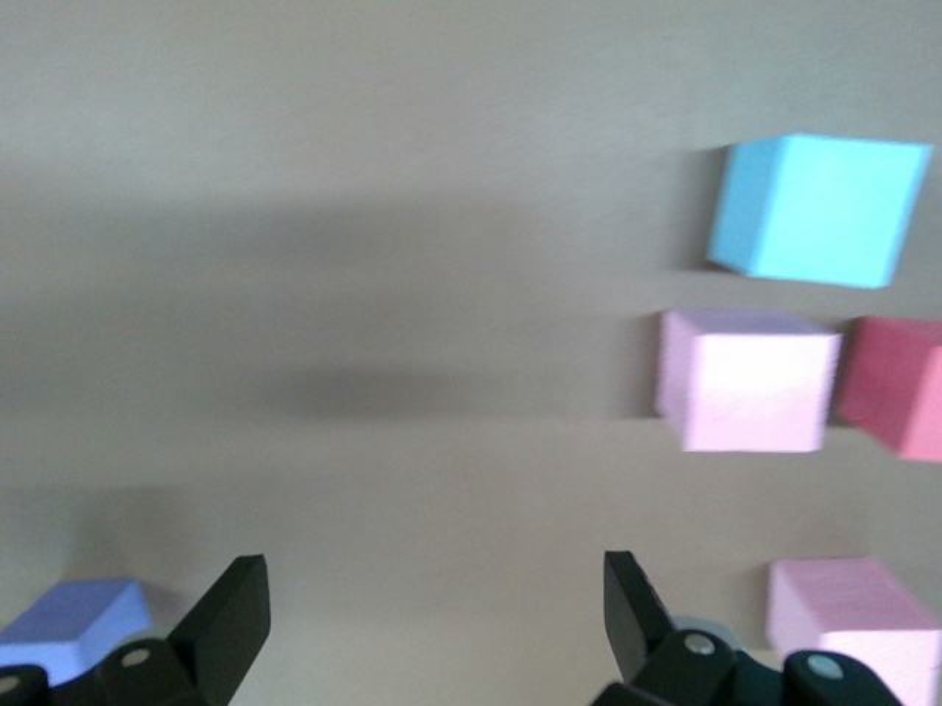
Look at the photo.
If the photo is cropped starting at the upper edge, would the pink cube at (746, 374) be removed before the blue block at (816, 209)?
[A] no
[B] yes
Answer: A
Which side of the pink cube at (746, 374) is its near side to the gripper, left or right, as the camera sees it?
[A] left
[B] right
Answer: A
In the camera's view, which direction should the gripper travel to reach the pink cube at (746, 374), right or left?
[A] right
[B] left
Answer: A
